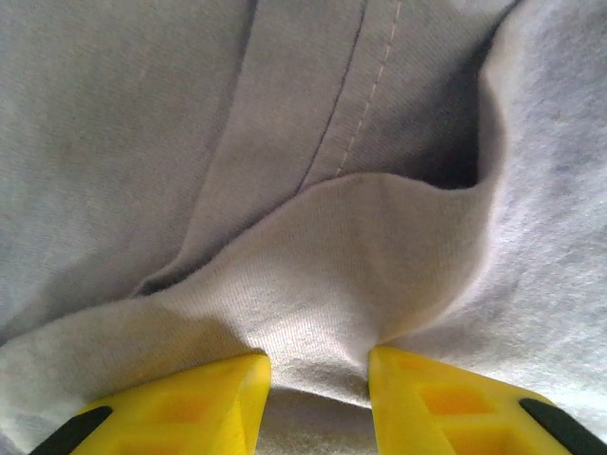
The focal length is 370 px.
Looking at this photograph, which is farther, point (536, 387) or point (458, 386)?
point (536, 387)

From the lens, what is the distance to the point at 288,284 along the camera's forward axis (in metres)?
0.072

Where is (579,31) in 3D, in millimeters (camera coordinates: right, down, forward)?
(50, -36, 68)

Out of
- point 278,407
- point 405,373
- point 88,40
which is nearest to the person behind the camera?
point 88,40

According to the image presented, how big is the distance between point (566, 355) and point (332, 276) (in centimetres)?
6.8

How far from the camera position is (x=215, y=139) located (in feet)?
0.202

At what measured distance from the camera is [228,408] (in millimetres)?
64

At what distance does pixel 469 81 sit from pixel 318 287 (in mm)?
48

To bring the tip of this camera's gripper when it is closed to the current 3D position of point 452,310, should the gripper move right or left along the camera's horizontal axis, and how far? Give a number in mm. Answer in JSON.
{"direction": "right", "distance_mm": 32}

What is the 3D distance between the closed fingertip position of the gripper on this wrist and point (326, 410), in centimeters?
1.5

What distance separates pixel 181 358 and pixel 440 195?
0.196ft

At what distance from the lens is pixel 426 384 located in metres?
0.070

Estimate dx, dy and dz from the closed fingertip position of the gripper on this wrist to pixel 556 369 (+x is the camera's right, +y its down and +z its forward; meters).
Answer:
(0.062, 0.002, 0.000)

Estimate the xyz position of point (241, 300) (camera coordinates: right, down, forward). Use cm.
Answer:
(-1.2, 1.4, 7.1)

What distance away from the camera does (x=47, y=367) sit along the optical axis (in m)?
0.069

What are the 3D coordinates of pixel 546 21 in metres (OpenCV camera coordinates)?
(0.043, -0.037, 0.065)

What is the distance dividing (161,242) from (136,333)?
0.019 metres

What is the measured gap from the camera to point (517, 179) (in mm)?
75

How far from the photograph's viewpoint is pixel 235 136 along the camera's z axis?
2.43 inches

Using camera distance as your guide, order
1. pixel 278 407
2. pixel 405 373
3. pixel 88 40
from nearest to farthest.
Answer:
pixel 88 40
pixel 405 373
pixel 278 407

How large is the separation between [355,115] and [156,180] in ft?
0.118

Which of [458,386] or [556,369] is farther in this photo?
[556,369]

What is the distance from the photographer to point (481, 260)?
0.075m

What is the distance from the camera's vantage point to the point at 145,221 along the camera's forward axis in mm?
64

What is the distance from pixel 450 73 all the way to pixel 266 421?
0.090 metres

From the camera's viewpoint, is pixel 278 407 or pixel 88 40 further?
pixel 278 407
